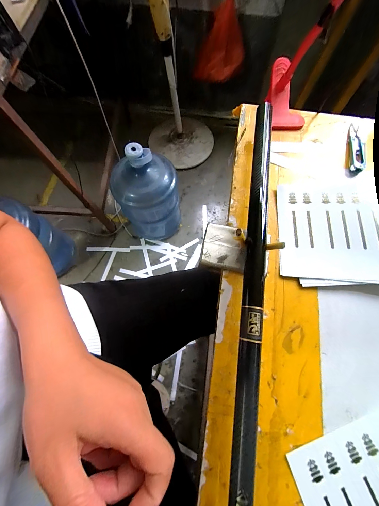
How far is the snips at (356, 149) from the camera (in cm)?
30.2
